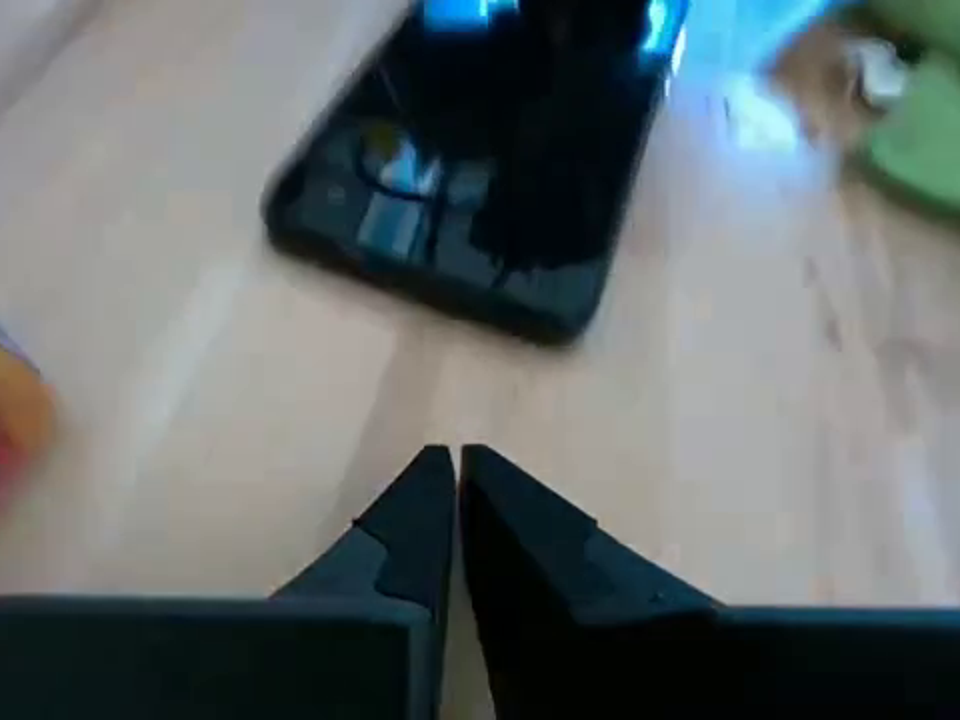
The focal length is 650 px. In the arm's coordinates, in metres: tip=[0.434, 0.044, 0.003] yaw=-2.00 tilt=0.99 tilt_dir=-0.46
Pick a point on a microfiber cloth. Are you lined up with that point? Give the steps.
Microfiber cloth: at (945, 149)
Where the gripper would land, going straight down: (452, 504)
Offset right in the image ≈ 0.136 m
Offset up in the image ≈ 0.100 m
Image right, in the arm's axes = (cos(yaw), sin(yaw)) = (cos(-2.00), sin(-2.00)) = (-0.416, -0.909)
Image up, in the arm's axes = (-sin(yaw), cos(yaw)) = (0.909, -0.416)
Move = offset right × image right + offset up × image up = 0.136 × (-0.416, -0.909) + 0.100 × (0.909, -0.416) = (0.034, -0.165) m
New position = tip + move = (0.434, 0.044) + (0.034, -0.165) = (0.468, -0.121) m
Distance to move = √(0.034² + (-0.165)²) = 0.168 m
Lined up (within 0.02 m)? 0.168 ≥ 0.02, so no
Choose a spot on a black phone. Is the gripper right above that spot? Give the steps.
Black phone: at (453, 189)
Where the gripper would land, going straight down: (452, 504)
Offset right in the image ≈ 0.002 m
Offset up in the image ≈ 0.066 m
Image right, in the arm's axes = (cos(yaw), sin(yaw)) = (cos(-2.00), sin(-2.00)) = (-0.416, -0.909)
Image up, in the arm's axes = (-sin(yaw), cos(yaw)) = (0.909, -0.416)
Move = offset right × image right + offset up × image up = 0.002 × (-0.416, -0.909) + 0.066 × (0.909, -0.416) = (0.059, -0.029) m
New position = tip + move = (0.434, 0.044) + (0.059, -0.029) = (0.493, 0.015) m
Distance to move = √(0.059² + (-0.029)²) = 0.066 m
Lined up (within 0.02 m)? 0.066 ≥ 0.02, so no
